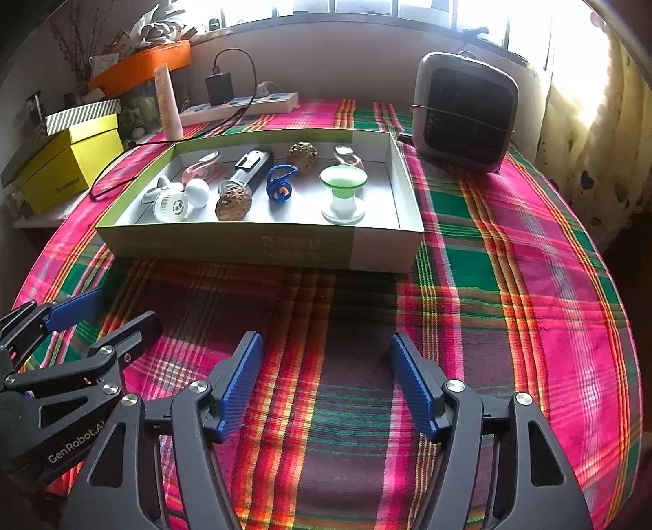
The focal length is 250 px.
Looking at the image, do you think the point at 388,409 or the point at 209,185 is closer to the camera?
the point at 388,409

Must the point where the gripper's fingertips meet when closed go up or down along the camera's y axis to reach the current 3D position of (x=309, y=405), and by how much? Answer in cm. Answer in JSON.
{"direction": "down", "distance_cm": 2.5}

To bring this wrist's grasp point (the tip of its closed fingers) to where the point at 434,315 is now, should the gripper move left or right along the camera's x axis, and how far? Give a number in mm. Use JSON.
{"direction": "right", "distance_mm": 62}

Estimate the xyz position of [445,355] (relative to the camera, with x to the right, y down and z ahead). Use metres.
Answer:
(0.065, 0.043, 0.118)

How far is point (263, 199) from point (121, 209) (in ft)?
0.444

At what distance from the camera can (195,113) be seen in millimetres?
372

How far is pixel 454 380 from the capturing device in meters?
0.075

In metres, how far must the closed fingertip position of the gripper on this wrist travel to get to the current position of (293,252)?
0.053

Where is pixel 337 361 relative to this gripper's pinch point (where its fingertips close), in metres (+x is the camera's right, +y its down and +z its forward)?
(0.005, 0.007, -0.011)

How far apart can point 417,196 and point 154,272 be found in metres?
0.223

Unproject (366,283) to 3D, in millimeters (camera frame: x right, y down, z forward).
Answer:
(25, 6, 146)

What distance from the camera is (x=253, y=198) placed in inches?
7.84

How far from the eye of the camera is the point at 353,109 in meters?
0.379

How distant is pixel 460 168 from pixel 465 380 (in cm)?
23.7

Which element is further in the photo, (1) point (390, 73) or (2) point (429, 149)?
(1) point (390, 73)

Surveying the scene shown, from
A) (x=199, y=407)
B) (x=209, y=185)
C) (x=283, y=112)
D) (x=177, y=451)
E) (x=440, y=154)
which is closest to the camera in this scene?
(x=177, y=451)

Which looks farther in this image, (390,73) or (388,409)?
(390,73)

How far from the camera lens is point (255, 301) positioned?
140 mm

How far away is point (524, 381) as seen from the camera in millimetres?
102

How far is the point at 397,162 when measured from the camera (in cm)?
18.1

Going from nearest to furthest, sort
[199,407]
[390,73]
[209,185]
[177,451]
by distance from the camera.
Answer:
1. [177,451]
2. [199,407]
3. [209,185]
4. [390,73]

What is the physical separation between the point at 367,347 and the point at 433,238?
9.8 centimetres

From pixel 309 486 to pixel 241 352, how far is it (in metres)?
0.068

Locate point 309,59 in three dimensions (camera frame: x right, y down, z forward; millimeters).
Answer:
(-34, -488, 417)

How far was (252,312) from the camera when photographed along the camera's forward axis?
0.136m

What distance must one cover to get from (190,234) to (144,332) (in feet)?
0.210

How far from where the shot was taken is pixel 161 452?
8.3 cm
